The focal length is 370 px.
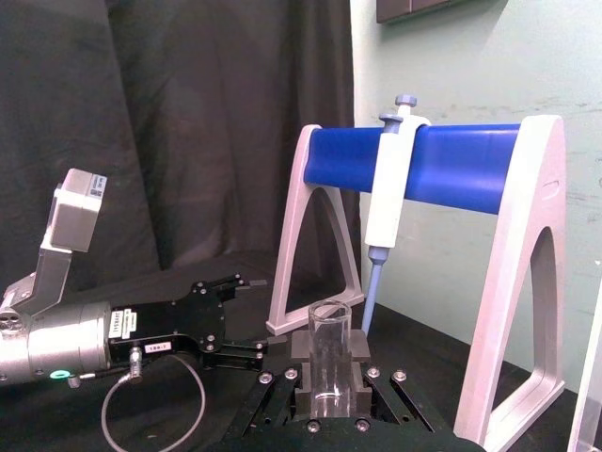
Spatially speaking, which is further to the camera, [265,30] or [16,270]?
[265,30]

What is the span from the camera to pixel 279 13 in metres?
0.764

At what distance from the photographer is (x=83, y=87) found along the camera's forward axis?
1.974 feet

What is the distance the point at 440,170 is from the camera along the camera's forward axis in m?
0.320

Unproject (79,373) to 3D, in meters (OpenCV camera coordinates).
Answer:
(-0.181, 0.120, 0.301)

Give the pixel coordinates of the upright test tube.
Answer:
(329, 349)

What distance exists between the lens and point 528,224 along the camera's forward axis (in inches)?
10.08

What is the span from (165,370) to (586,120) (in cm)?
69.0

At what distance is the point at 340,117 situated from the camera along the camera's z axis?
0.853 meters

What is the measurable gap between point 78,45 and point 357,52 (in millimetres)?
560

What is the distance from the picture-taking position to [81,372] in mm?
300

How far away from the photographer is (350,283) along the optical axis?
592 mm

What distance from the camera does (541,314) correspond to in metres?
0.338

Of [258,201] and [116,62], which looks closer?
[116,62]

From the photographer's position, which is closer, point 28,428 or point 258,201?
point 28,428

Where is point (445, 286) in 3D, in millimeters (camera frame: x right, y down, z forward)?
(326, 135, 831)

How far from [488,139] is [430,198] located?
0.219ft

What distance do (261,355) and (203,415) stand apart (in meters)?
0.111
